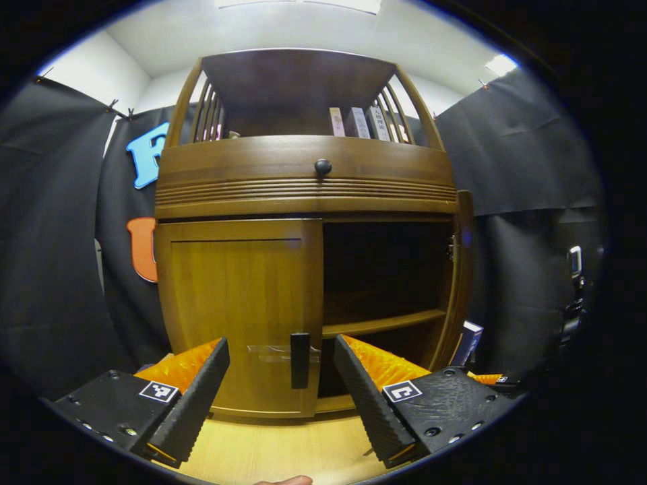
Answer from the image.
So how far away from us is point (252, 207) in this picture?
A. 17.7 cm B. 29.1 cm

B. 29.1 cm

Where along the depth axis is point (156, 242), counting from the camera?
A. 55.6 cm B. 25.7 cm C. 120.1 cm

B. 25.7 cm

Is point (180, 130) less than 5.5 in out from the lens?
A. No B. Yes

A. No

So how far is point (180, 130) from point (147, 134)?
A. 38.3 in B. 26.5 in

B. 26.5 in

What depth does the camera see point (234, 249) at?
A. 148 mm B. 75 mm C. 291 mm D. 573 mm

C. 291 mm

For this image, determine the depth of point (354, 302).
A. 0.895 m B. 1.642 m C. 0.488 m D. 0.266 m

C. 0.488 m

